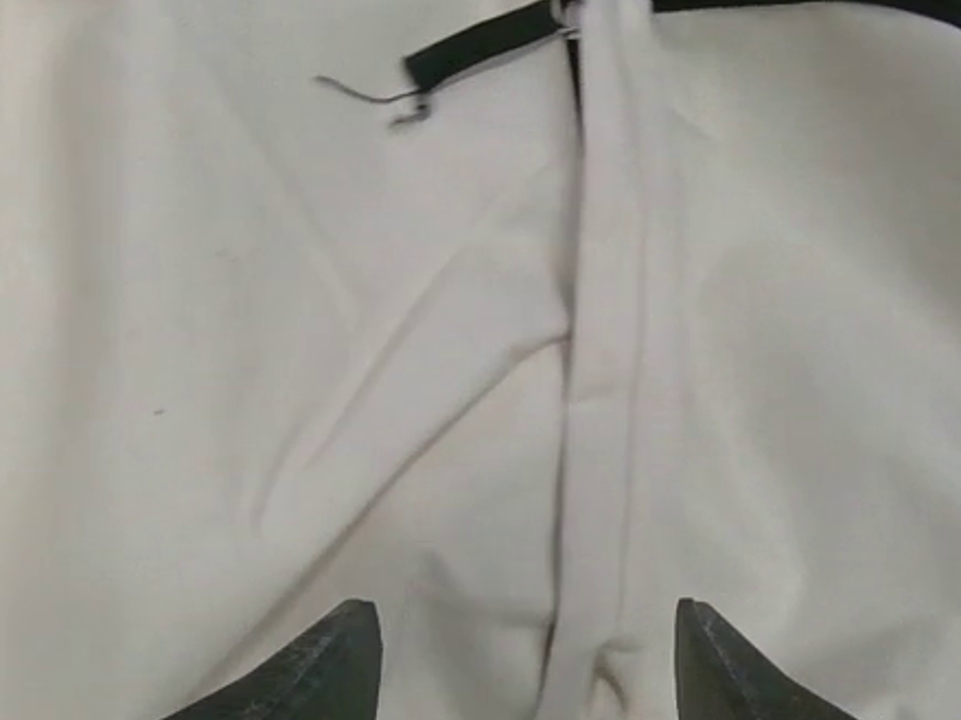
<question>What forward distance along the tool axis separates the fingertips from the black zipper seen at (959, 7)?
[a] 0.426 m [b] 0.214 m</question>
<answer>b</answer>
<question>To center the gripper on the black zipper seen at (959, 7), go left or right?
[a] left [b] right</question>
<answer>b</answer>
